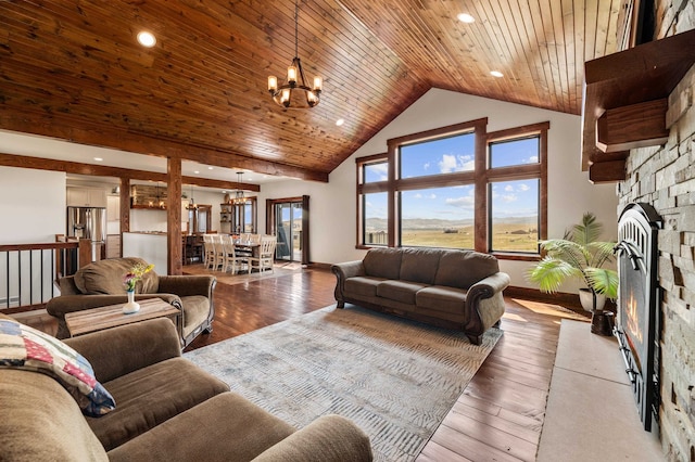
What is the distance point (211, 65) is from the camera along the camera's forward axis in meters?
4.05

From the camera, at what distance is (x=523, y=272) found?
5082 mm

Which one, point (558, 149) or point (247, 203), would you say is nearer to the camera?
point (558, 149)

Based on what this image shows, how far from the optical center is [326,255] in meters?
8.34

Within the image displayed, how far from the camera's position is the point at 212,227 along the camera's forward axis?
39.2ft

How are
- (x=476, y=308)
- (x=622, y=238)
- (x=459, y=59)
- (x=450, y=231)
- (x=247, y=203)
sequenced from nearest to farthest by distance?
(x=622, y=238) → (x=476, y=308) → (x=459, y=59) → (x=450, y=231) → (x=247, y=203)

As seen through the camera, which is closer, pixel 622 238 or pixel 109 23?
pixel 622 238

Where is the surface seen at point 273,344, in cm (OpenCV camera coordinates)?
(-78, 119, 309)

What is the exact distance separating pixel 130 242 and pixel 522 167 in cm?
855

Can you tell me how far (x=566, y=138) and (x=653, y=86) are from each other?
4.17 meters

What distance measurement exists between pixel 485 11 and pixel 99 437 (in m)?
3.89

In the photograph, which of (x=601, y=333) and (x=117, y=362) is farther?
(x=601, y=333)

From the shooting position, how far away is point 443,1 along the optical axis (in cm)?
282

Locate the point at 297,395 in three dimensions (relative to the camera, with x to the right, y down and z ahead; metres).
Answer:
(-0.37, 1.22, 2.19)

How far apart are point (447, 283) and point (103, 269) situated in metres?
3.79

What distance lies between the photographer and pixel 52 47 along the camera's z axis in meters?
3.22

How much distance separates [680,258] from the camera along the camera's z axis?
1.27 meters

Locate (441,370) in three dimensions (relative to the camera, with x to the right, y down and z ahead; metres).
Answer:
(0.81, 1.20, 2.55)

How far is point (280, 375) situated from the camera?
8.07 ft

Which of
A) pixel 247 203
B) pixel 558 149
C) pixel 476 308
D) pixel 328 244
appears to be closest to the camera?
pixel 476 308

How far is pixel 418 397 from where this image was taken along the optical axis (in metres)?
2.17

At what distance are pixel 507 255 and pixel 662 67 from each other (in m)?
4.61

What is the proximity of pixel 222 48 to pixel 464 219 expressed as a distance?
5.02 metres
